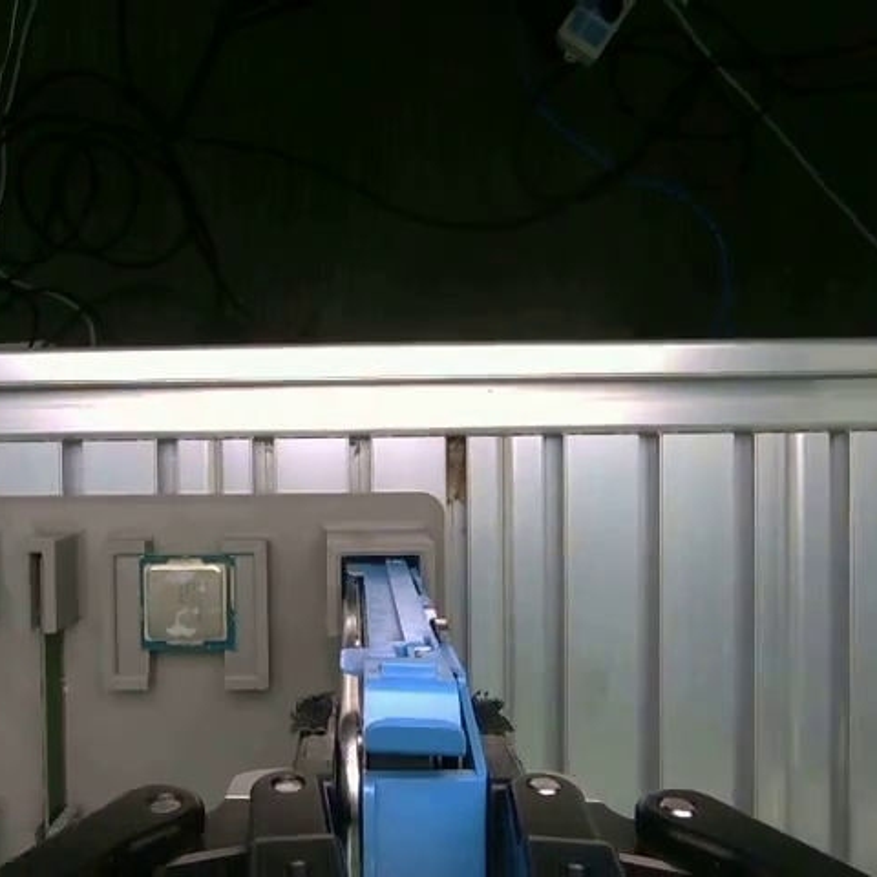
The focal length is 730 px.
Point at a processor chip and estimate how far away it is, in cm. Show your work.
Location: (185, 589)
Edge pixels: (187, 556), (187, 647)
Apparent size = 647 - 556 = 91 px
Physical size ~ 3.6 cm
Distance from the camera = focal length * physical size / apparent size = 730 * 3.6 / 91 = 28.9 cm
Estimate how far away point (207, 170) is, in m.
1.110
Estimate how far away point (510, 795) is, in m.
0.111
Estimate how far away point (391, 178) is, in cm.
110.4
